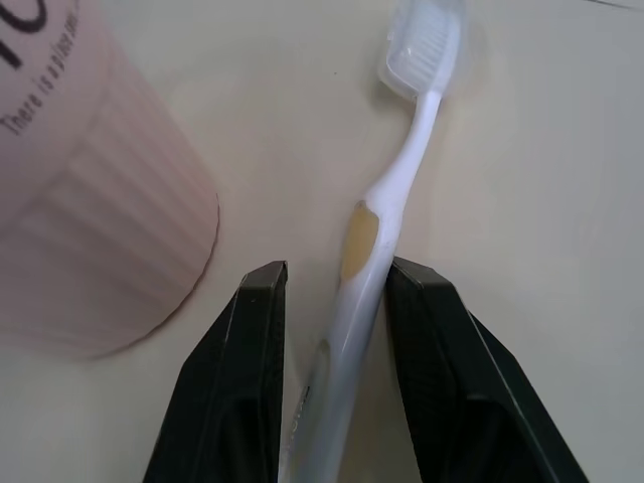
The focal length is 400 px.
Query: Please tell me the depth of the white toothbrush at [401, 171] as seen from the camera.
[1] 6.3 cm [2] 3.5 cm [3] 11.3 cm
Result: 3
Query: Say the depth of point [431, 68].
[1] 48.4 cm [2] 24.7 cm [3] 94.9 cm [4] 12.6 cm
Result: 4
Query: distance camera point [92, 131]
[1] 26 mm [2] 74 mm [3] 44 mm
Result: 2
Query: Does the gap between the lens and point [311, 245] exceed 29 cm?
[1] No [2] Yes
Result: 1
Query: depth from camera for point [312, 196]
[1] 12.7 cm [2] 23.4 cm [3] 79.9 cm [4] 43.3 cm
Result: 1
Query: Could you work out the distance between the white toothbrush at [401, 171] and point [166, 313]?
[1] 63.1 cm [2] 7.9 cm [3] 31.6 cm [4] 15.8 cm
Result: 2
